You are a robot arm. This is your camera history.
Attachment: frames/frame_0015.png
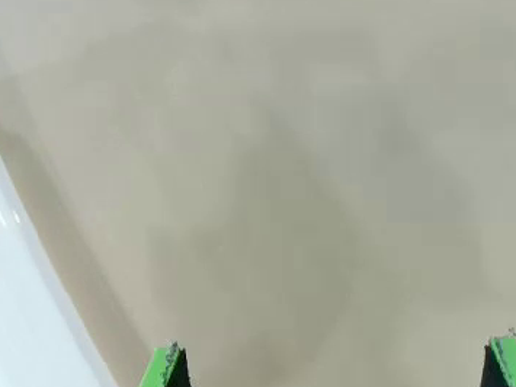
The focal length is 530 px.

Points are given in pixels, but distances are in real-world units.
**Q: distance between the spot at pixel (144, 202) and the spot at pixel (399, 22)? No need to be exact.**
Approx. 16 centimetres

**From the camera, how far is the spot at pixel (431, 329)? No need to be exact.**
Approx. 23 centimetres

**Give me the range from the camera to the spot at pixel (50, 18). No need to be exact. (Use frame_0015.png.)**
Approx. 31 centimetres

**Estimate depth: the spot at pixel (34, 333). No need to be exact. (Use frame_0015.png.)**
Approx. 21 centimetres

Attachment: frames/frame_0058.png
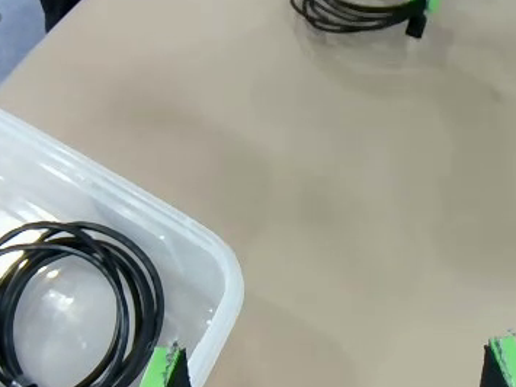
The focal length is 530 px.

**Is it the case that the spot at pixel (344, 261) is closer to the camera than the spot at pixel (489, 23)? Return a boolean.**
True

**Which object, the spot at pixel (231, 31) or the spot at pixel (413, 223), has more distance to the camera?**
The spot at pixel (231, 31)

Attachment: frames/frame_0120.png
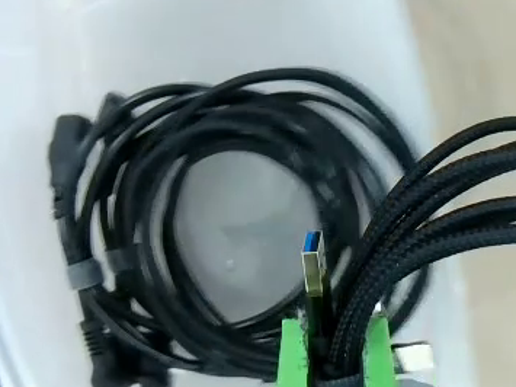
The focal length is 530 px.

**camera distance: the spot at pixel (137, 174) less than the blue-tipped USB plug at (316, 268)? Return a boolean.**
False

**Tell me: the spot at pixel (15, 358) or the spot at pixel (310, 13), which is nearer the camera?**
The spot at pixel (15, 358)

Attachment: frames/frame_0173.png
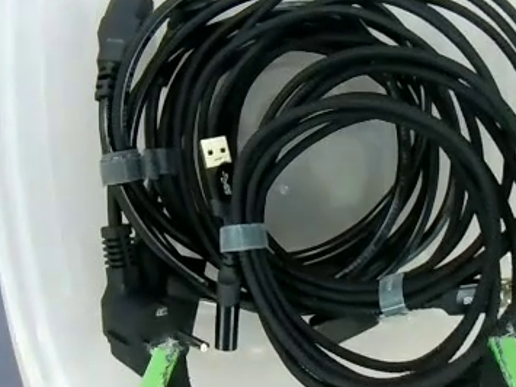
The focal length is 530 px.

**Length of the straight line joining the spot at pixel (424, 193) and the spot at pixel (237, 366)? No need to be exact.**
Approx. 15 centimetres

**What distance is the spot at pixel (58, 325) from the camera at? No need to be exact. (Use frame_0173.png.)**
Approx. 20 centimetres

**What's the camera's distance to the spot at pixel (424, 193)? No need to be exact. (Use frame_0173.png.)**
Approx. 24 centimetres

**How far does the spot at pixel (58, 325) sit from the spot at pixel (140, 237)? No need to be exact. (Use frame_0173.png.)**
Approx. 5 centimetres

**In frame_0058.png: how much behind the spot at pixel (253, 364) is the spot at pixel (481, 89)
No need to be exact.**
Approx. 11 centimetres

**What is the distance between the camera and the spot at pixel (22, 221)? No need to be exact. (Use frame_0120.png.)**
Approx. 29 centimetres

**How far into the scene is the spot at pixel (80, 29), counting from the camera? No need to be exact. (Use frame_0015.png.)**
Approx. 30 centimetres

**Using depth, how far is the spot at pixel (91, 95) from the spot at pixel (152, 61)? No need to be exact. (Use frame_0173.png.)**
Approx. 6 centimetres

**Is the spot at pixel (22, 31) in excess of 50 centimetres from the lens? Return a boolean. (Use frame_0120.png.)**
False

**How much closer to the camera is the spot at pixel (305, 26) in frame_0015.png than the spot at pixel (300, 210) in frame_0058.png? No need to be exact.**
19 centimetres

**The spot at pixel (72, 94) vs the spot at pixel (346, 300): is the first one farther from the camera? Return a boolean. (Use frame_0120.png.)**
True

